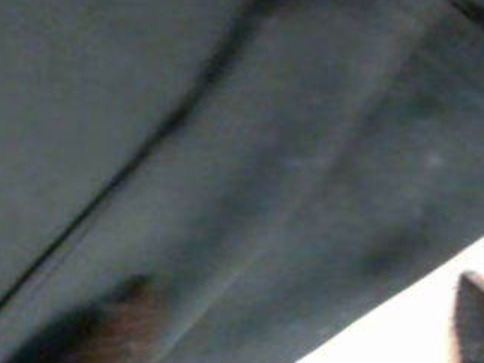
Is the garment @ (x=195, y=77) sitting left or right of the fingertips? left
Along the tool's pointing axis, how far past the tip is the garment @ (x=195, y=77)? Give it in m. approximately 0.104 metres
